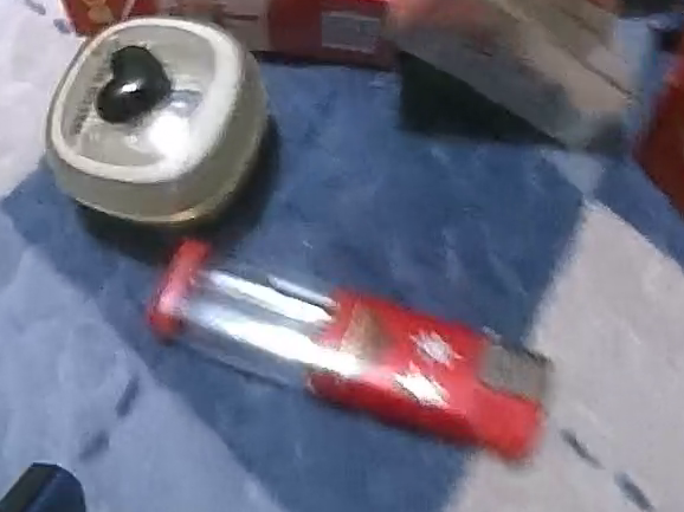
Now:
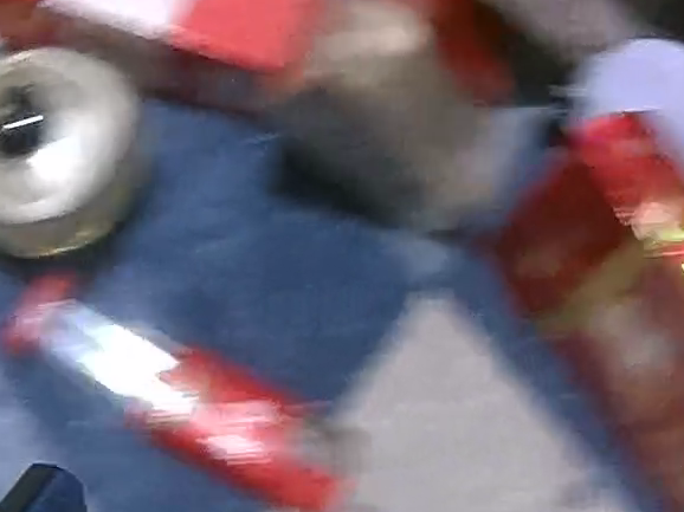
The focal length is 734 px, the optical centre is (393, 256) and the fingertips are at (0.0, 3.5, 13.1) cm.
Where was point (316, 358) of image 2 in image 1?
[485, 289]
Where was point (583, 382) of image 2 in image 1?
out of view
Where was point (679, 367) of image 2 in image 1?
out of view
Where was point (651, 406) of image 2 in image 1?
out of view
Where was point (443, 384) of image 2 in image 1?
[621, 296]
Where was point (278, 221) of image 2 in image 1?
[415, 159]
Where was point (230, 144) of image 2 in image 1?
[348, 92]
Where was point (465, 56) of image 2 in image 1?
out of view
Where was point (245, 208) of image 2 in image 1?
[377, 151]
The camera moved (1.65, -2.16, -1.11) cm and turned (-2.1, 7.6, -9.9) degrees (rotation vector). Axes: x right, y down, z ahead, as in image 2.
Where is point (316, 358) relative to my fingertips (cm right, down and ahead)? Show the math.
Same point in image 1: (485, 289)
Lens distortion: small
Corrected for the turn = (485, 289) rotated by (2.1, -7.6, 9.9) degrees = (383, 269)
Disparity in y = 269 - 358 = -89 px
Pixels from centre = 269 - 256 = 13 px
Depth = (focal length × move down - pixels from centre × move ahead) / disparity = (734 × (-2.16) - 13 × (-1.11)) / (-89) = (-1585.44 - (-14.43)) / (-89) = -1571.01 / (-89) = 17.7 cm
Right of the camera = (x - centre x) × depth / focal length = (316 - 393) × 17.7 / 734 = -1.9 cm
Down from the camera = (y - centre y) × depth / focal length = (358 - 256) × 17.7 / 734 = 2.5 cm
From the fingertips = (right, down, depth) - fingertips = (-1.9, 2.5, 17.7) - (0.0, 3.5, 13.1) = (-1.9, -1.0, 4.6) cm
Would the fingertips close on that exact spot? no
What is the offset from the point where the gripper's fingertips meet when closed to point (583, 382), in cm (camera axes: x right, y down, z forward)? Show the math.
Same point in image 1: out of view, so can't triangulate
Estimated depth ≈ 18.4 cm
Right of the camera ≈ 4.9 cm
Down from the camera ≈ 3.3 cm
From the fingertips = (right, down, depth) - fingertips = (4.9, 3.3, 18.4) - (0.0, 3.5, 13.1) = (4.9, -0.2, 5.3) cm
Would the fingertips close on that exact spot? no
